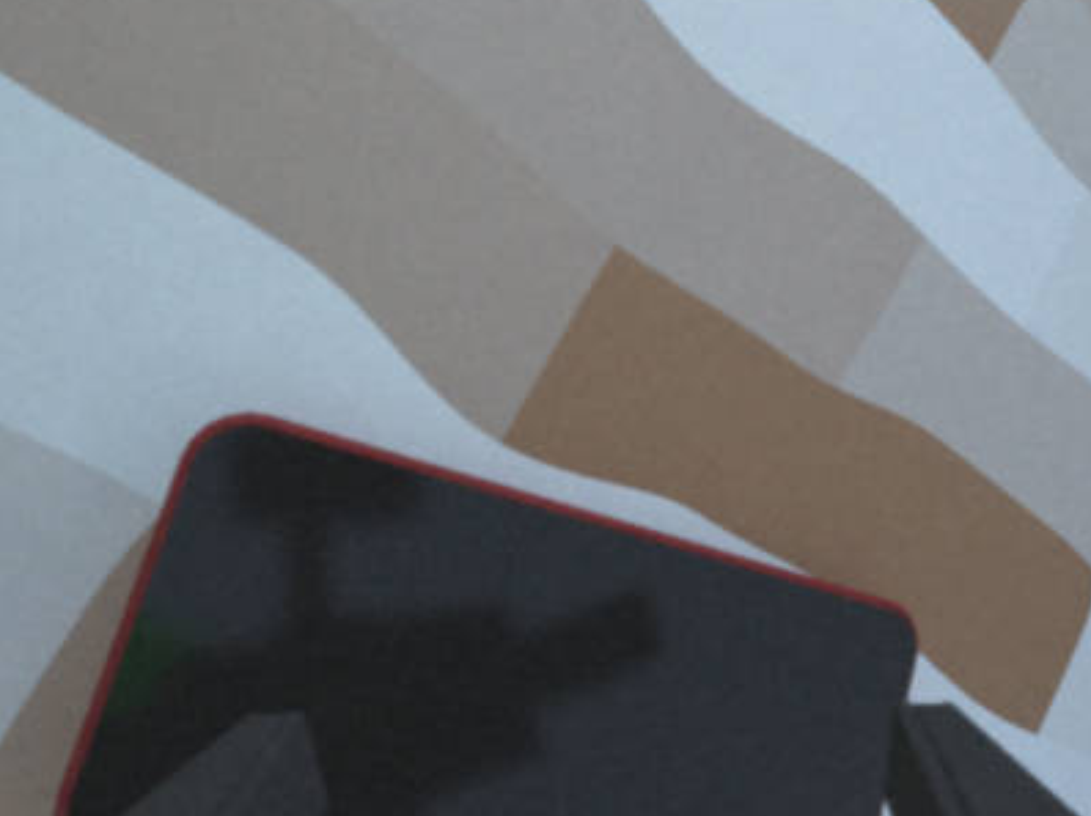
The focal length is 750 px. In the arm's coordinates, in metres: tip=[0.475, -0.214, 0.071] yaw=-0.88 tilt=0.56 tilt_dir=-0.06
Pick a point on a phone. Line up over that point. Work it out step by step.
Phone: pixel (504, 690)
Where the gripper would land: (543, 692)
Gap right in the picture ≈ -0.007 m
Gap up in the picture ≈ 0.001 m
Picture right, in the arm's axes = (cos(yaw), sin(yaw)) = (cos(-0.88), sin(-0.88)) = (0.637, -0.771)
Picture up, in the arm's axes = (-sin(yaw), cos(yaw)) = (0.771, 0.637)
Move = gap right × picture right + gap up × picture up = -0.007 × (0.637, -0.771) + 0.001 × (0.771, 0.637) = (-0.004, 0.006) m
Target = tip + move = (0.475, -0.214) + (-0.004, 0.006) = (0.471, -0.208) m
Length of the move = √((-0.004)² + 0.006²) = 0.007 m
Lined up before the move (within 0.02 m)? 0.007 < 0.02, so yes
